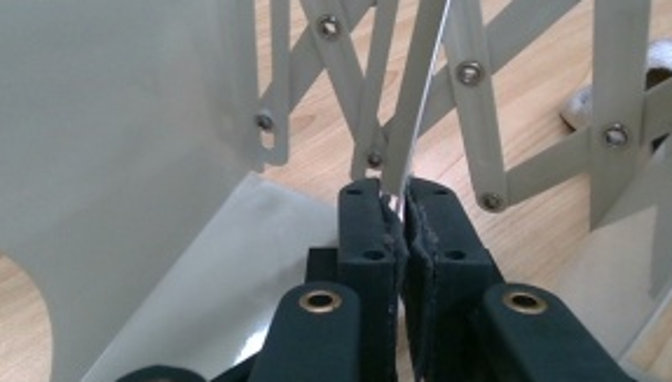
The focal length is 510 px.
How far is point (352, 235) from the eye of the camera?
8.9 centimetres

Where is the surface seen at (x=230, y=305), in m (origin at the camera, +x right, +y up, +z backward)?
(-0.045, -0.049, -0.216)

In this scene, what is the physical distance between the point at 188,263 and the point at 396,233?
0.504 feet

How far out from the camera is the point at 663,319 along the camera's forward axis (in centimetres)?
22.6

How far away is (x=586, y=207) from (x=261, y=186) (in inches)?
6.66

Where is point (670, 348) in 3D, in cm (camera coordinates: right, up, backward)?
(14.6, -6.8, -21.7)

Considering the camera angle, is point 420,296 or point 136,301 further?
point 136,301

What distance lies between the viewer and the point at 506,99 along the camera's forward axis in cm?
31.4

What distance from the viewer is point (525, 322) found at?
66 millimetres

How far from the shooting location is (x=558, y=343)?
0.202ft

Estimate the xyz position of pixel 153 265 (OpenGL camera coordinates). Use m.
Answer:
(-0.075, -0.031, -0.209)

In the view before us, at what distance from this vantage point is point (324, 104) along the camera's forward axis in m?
0.296

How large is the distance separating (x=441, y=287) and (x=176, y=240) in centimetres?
16.3

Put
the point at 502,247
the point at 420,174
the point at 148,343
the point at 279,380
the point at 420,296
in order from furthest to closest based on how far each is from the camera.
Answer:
the point at 420,174 > the point at 502,247 > the point at 148,343 > the point at 420,296 > the point at 279,380

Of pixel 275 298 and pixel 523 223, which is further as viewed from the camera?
pixel 523 223

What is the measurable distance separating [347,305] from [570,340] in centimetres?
2.9

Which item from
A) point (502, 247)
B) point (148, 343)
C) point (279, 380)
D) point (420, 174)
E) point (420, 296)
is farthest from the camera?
point (420, 174)

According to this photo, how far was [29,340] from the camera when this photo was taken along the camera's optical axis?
197mm

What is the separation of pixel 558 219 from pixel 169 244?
18.8 centimetres

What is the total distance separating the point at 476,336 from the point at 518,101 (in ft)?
0.876

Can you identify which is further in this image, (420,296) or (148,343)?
(148,343)

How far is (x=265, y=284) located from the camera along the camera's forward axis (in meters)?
0.223

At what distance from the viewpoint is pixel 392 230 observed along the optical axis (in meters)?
0.094
